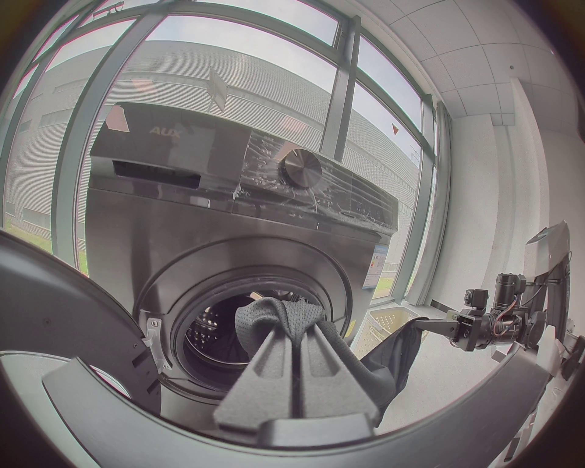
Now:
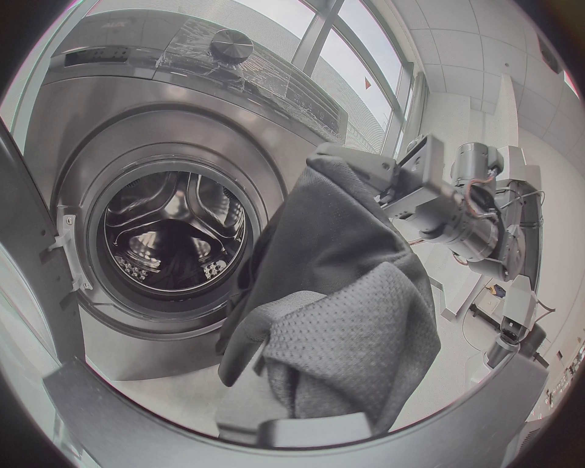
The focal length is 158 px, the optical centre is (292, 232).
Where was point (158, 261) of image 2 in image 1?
[215, 325]
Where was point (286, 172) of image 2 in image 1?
[350, 273]
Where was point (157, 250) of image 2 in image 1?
[214, 315]
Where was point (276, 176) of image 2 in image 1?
[342, 278]
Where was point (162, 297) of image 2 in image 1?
[229, 370]
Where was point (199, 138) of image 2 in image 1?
[279, 260]
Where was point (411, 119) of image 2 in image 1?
[441, 153]
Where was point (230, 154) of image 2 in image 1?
[305, 269]
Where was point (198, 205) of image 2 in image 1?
hidden
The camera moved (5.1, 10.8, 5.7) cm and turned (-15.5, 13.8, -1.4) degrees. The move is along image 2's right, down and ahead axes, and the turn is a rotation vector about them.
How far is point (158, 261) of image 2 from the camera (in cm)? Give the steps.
Match in image 1: (215, 325)
Lens distortion: too large to triangulate
Estimated depth ≈ 45.7 cm
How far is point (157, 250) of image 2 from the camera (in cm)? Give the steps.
Match in image 1: (214, 315)
Lens distortion: too large to triangulate
Estimated depth ≈ 44.2 cm
